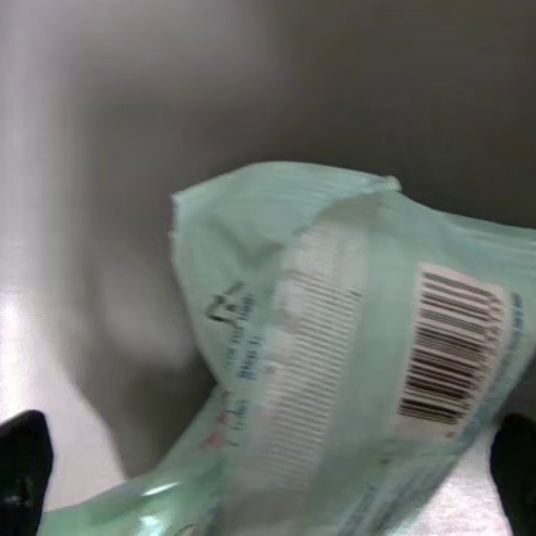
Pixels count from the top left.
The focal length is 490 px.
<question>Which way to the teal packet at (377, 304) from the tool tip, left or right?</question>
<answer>Right.</answer>
